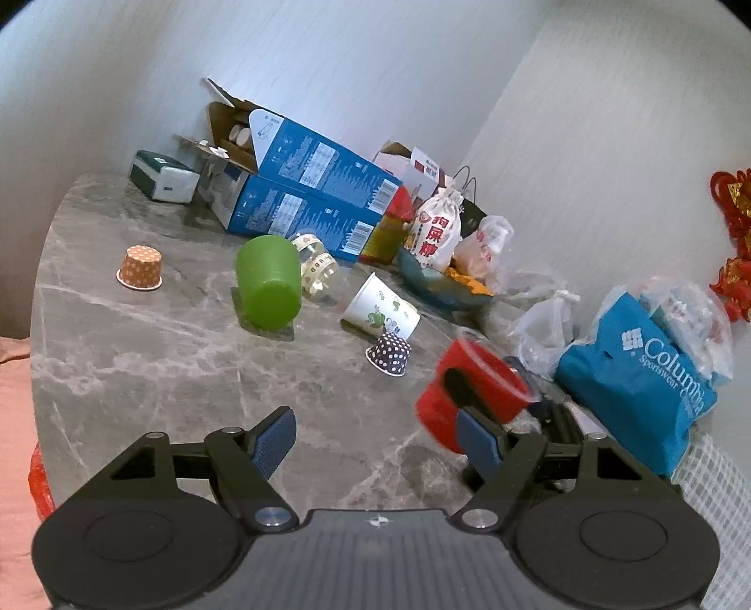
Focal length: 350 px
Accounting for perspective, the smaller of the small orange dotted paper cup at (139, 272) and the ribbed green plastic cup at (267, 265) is the small orange dotted paper cup.
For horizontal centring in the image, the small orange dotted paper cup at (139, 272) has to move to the right.
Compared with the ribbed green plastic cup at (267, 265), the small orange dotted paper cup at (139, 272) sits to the left in the photo.
